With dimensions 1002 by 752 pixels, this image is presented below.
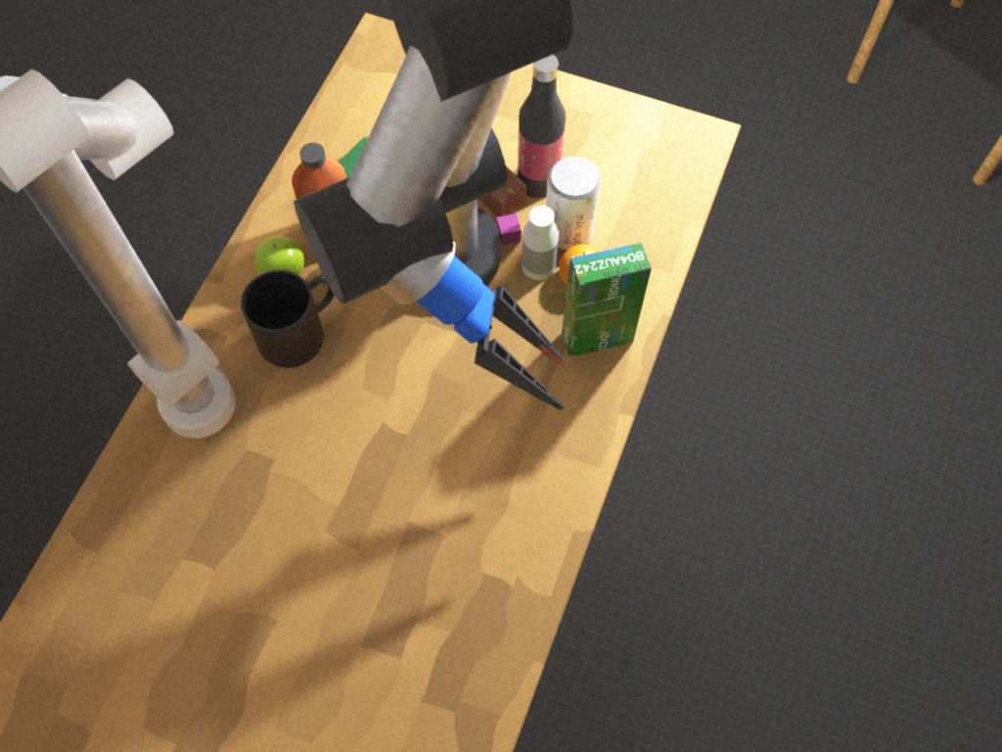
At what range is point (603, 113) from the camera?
4.940 ft

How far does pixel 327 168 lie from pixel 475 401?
33.7 centimetres

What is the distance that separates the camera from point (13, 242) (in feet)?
7.481

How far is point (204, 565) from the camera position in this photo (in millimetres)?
1213

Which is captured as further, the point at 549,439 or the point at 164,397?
the point at 549,439

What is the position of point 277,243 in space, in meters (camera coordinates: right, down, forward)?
(-0.285, -0.169, 1.339)

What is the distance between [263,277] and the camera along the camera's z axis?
1276 millimetres

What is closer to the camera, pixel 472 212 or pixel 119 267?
pixel 119 267

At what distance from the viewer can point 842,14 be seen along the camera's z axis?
2.580 meters

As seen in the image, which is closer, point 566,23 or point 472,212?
point 566,23

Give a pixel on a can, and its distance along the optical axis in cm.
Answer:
(573, 200), 129.7 cm

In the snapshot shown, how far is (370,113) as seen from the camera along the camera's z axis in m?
1.504

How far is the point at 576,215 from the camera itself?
132.7cm

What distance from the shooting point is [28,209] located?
2.319 meters

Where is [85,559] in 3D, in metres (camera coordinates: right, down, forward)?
(-0.481, 0.212, 1.215)

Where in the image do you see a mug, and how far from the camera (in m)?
[283,308], 1.352 m

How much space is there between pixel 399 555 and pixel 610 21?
1.768 m

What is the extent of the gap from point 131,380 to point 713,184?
1278 mm

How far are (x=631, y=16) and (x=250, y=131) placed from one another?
3.170 ft
